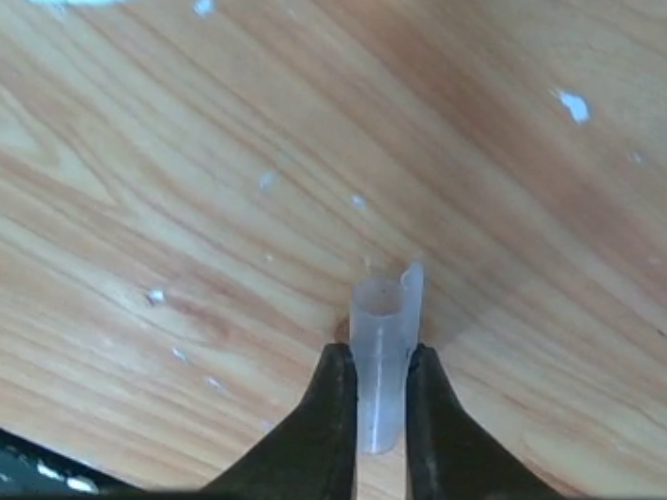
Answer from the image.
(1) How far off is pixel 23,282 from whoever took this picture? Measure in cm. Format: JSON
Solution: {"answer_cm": 14.7}
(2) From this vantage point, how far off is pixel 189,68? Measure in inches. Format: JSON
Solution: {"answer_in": 4.7}
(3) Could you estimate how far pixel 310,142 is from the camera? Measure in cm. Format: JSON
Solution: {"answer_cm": 12.6}
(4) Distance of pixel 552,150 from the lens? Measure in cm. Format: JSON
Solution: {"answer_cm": 12.4}
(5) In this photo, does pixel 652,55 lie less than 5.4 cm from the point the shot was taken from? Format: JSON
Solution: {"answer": false}
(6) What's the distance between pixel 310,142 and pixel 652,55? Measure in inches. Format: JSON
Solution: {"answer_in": 2.3}
